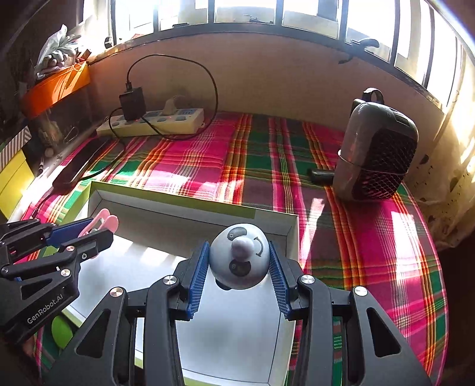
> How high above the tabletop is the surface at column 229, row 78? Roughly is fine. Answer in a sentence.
It's 3 in up.
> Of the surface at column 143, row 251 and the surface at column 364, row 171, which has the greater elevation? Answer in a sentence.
The surface at column 364, row 171 is higher.
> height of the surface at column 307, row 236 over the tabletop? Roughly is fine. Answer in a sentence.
It's 0 in up.
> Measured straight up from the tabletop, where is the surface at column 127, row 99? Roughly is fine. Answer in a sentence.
Its height is 3 in.
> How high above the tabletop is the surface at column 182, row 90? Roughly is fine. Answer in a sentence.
Its height is 2 in.
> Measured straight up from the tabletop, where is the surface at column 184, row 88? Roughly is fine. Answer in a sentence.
It's 2 in up.
